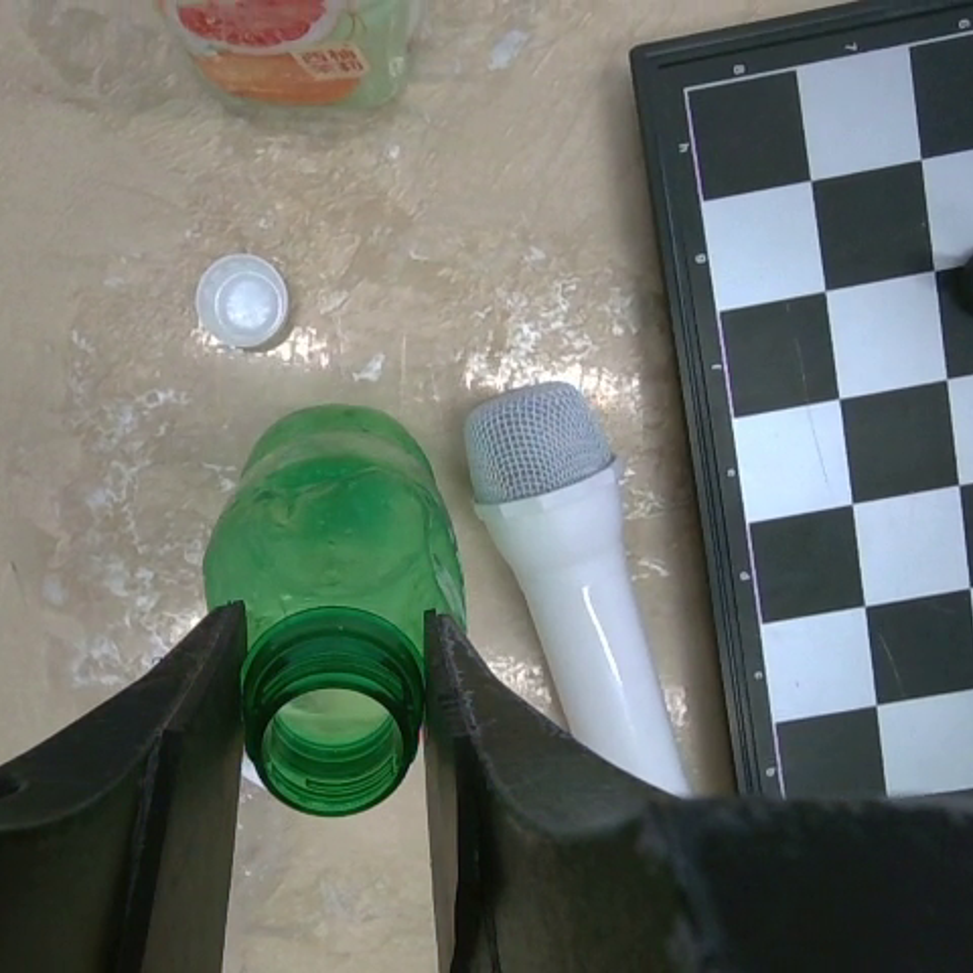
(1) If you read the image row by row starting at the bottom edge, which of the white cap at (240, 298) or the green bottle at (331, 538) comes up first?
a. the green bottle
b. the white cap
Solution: a
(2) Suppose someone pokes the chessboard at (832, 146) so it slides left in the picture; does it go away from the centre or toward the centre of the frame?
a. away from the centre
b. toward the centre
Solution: b
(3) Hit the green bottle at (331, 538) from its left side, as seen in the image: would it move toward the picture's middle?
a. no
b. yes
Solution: b
